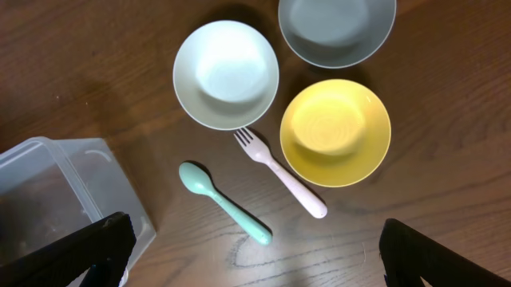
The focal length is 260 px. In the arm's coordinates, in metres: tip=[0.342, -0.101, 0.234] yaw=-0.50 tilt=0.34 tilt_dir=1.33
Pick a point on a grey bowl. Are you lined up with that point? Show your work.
Grey bowl: pixel (336, 30)
Going straight down, the gripper lands at: (271, 151)
Offset right in the image ≈ 0.077 m
Offset up in the image ≈ 0.149 m
Image right, in the arm's axes = (cos(yaw), sin(yaw)) = (cos(-0.50), sin(-0.50)) = (0.878, -0.479)
Image up, in the arm's axes = (-sin(yaw), cos(yaw)) = (0.479, 0.878)
Move = offset right × image right + offset up × image up = 0.077 × (0.878, -0.479) + 0.149 × (0.479, 0.878) = (0.139, 0.094) m
Target = tip + move = (0.342, -0.101) + (0.139, 0.094) = (0.481, -0.007) m
Distance to move = √(0.139² + 0.094²) = 0.168 m
Lined up (within 0.02 m)? 0.168 ≥ 0.02, so no
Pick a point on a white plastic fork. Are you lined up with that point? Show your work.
White plastic fork: pixel (252, 144)
Going straight down, the gripper lands at: (271, 151)
Offset right in the image ≈ -0.023 m
Offset up in the image ≈ 0.009 m
Image right, in the arm's axes = (cos(yaw), sin(yaw)) = (cos(-0.50), sin(-0.50)) = (0.878, -0.479)
Image up, in the arm's axes = (-sin(yaw), cos(yaw)) = (0.479, 0.878)
Move = offset right × image right + offset up × image up = -0.023 × (0.878, -0.479) + 0.009 × (0.479, 0.878) = (-0.016, 0.019) m
Target = tip + move = (0.342, -0.101) + (-0.016, 0.019) = (0.326, -0.082) m
Distance to move = √((-0.016)² + 0.019²) = 0.025 m
Lined up (within 0.02 m)? 0.025 ≥ 0.02, so no
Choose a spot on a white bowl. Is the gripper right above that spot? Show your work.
White bowl: pixel (226, 64)
Going straight down, the gripper lands at: (271, 151)
Offset right in the image ≈ -0.058 m
Offset up in the image ≈ 0.111 m
Image right, in the arm's axes = (cos(yaw), sin(yaw)) = (cos(-0.50), sin(-0.50)) = (0.878, -0.479)
Image up, in the arm's axes = (-sin(yaw), cos(yaw)) = (0.479, 0.878)
Move = offset right × image right + offset up × image up = -0.058 × (0.878, -0.479) + 0.111 × (0.479, 0.878) = (0.002, 0.125) m
Target = tip + move = (0.342, -0.101) + (0.002, 0.125) = (0.344, 0.024) m
Distance to move = √(0.002² + 0.125²) = 0.125 m
Lined up (within 0.02 m)? 0.125 ≥ 0.02, so no
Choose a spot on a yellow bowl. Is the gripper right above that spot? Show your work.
Yellow bowl: pixel (336, 120)
Going straight down, the gripper lands at: (271, 151)
Offset right in the image ≈ 0.081 m
Offset up in the image ≈ 0.041 m
Image right, in the arm's axes = (cos(yaw), sin(yaw)) = (cos(-0.50), sin(-0.50)) = (0.878, -0.479)
Image up, in the arm's axes = (-sin(yaw), cos(yaw)) = (0.479, 0.878)
Move = offset right × image right + offset up × image up = 0.081 × (0.878, -0.479) + 0.041 × (0.479, 0.878) = (0.091, -0.003) m
Target = tip + move = (0.342, -0.101) + (0.091, -0.003) = (0.433, -0.104) m
Distance to move = √(0.091² + (-0.003)²) = 0.091 m
Lined up (within 0.02 m)? 0.091 ≥ 0.02, so no
